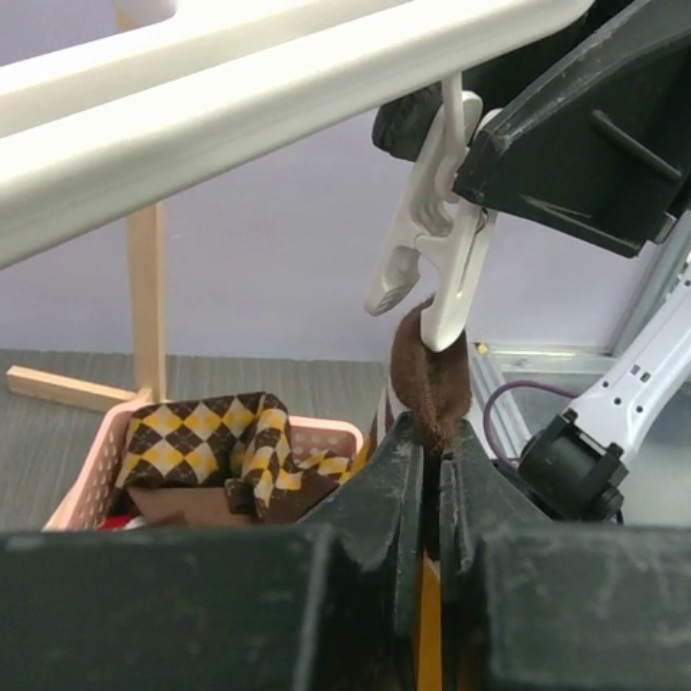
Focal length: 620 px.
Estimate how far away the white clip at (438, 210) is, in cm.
13.1
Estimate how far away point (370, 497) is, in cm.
9.0
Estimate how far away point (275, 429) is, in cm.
49.2
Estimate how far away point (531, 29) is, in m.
0.11
